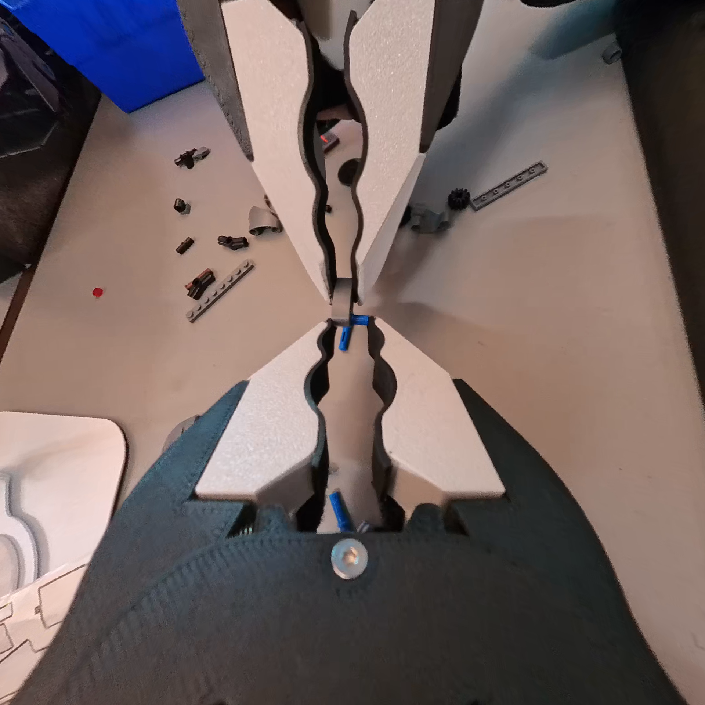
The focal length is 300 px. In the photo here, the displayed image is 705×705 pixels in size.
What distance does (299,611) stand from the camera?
0.043m

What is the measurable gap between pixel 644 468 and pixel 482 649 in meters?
0.148

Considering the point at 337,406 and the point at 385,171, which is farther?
the point at 337,406

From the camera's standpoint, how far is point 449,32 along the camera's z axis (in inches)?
3.45

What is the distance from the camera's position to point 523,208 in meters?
0.182

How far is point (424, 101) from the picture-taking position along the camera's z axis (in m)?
0.096

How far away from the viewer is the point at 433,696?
3.7cm

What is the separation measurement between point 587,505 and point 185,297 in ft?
0.931

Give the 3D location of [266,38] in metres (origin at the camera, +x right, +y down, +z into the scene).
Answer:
(-0.027, -0.098, 0.093)

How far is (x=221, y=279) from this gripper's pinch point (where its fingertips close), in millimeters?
135

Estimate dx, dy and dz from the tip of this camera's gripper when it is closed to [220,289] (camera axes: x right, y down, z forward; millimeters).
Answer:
(-99, -32, 71)

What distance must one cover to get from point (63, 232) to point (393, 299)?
351 millimetres

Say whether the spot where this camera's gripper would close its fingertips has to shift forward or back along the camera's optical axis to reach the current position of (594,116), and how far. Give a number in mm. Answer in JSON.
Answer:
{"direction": "forward", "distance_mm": 33}

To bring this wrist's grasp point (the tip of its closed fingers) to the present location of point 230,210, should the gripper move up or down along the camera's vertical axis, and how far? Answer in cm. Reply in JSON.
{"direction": "up", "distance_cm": 10.3}

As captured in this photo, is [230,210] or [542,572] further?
[230,210]

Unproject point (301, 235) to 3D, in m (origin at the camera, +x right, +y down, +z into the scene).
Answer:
(-0.021, -0.048, 0.122)

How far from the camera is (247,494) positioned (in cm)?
6.2

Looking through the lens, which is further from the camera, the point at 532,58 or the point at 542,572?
the point at 532,58

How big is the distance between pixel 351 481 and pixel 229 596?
0.127 meters

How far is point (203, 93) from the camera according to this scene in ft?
0.997

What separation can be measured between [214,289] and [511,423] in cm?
21.8

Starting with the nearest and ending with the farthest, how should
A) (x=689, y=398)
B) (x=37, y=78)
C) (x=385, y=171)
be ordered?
(x=385, y=171)
(x=689, y=398)
(x=37, y=78)

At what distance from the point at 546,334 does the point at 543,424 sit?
48 mm

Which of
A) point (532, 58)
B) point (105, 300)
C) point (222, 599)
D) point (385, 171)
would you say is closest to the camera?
point (222, 599)

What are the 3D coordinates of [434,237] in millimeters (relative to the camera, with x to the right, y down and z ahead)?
(53, -75, 192)

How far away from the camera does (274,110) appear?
10.1 centimetres

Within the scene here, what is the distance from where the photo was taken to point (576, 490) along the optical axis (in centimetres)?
13.8
